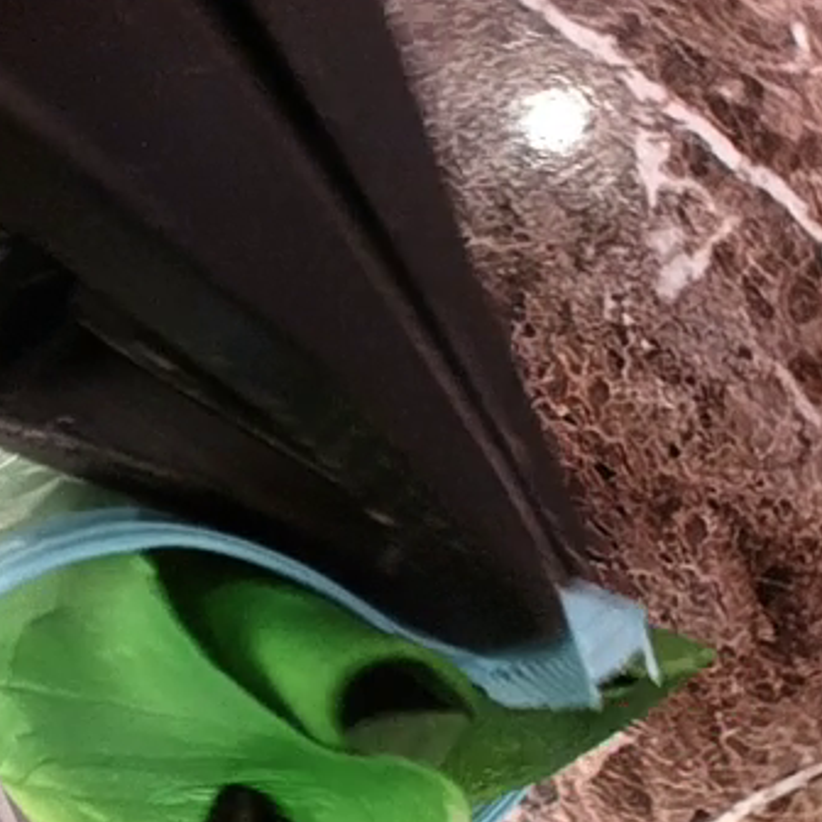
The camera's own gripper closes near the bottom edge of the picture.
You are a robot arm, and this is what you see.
Query: Could you tell me the side and height adjustment to line the gripper up with the green leaf at (170, 713)? Use centimetres.
Result: Left by 1.5 cm, then up by 1.5 cm
Query: For this image, determine the depth of the green leaf at (170, 713). Use centimetres.
Result: 9.2 cm
